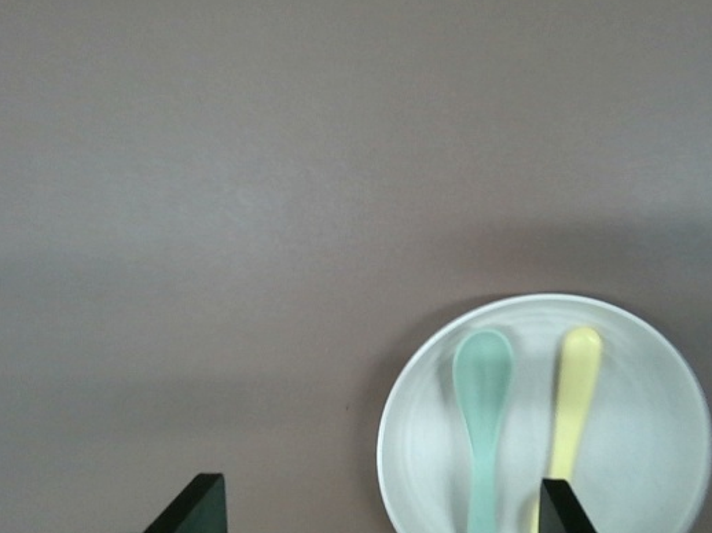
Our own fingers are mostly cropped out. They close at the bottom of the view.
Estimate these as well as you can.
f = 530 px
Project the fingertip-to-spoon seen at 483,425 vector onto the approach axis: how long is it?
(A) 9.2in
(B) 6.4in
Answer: (B) 6.4in
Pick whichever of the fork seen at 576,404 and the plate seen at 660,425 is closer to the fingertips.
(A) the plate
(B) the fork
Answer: (B) the fork
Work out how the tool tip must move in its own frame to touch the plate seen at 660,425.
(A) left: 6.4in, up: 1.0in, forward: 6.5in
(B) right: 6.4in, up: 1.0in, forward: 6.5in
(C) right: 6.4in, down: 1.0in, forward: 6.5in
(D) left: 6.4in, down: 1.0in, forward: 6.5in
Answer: (C) right: 6.4in, down: 1.0in, forward: 6.5in
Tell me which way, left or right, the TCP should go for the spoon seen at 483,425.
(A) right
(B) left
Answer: (A) right
